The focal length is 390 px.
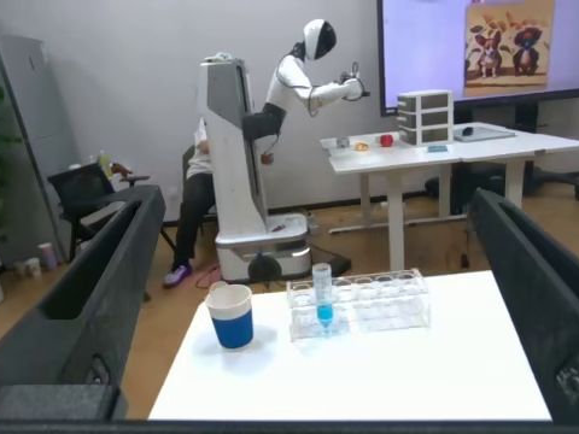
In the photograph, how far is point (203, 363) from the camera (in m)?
0.635

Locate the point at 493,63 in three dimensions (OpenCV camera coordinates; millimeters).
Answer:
(1571, -1182, 2980)

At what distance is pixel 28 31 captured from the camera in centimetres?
318.8

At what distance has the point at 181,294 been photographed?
2390 mm

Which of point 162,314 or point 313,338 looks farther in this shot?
point 162,314

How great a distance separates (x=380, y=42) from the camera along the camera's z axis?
2939 millimetres

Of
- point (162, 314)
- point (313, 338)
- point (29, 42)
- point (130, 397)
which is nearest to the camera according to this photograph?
point (313, 338)

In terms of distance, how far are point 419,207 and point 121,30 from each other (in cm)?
290.6

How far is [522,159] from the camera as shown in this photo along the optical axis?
1860mm

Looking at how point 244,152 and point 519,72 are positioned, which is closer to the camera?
point 244,152

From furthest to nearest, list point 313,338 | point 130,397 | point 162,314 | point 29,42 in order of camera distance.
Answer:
point 29,42 → point 162,314 → point 130,397 → point 313,338

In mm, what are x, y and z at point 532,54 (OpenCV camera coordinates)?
(1853, -1237, 2953)

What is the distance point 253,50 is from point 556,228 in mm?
2641

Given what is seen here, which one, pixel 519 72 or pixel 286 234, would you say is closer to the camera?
pixel 286 234

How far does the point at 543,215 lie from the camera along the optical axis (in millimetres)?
2879

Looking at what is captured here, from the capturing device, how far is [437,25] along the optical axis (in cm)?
288.8

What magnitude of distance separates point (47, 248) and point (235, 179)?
1.762 metres

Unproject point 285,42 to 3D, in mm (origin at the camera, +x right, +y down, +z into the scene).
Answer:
(-35, -1440, 3207)

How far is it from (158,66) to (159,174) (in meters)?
0.938

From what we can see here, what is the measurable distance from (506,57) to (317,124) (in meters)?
1.542

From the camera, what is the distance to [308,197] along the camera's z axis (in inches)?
146.30

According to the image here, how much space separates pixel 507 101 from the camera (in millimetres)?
3075

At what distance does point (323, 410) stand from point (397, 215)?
1599mm
